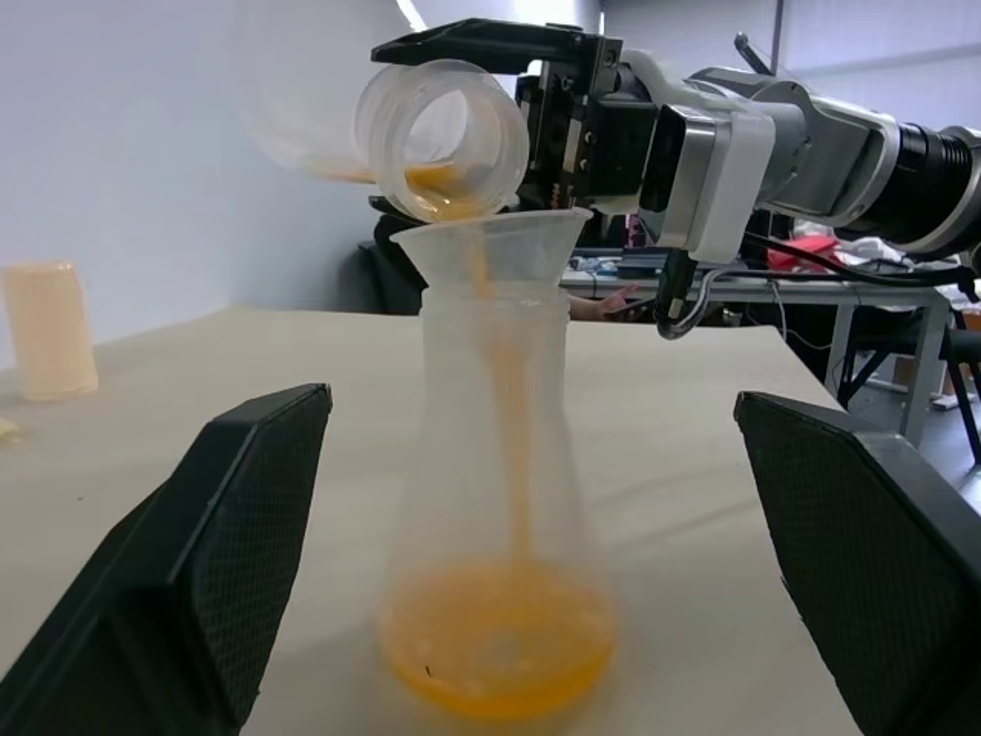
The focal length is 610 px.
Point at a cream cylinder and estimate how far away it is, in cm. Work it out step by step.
Location: (49, 325)
Endpoints: (35, 262), (64, 397)
Apparent size = √((64 − 35)² + (397 − 262)²) = 138 px
True size ≈ 11.9 cm
Distance from the camera = focal length × true size ÷ apparent size = 610 × 11.9 ÷ 138 = 52.6 cm
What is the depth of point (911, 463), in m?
0.069
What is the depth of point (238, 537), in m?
0.065
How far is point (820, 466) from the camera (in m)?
0.077
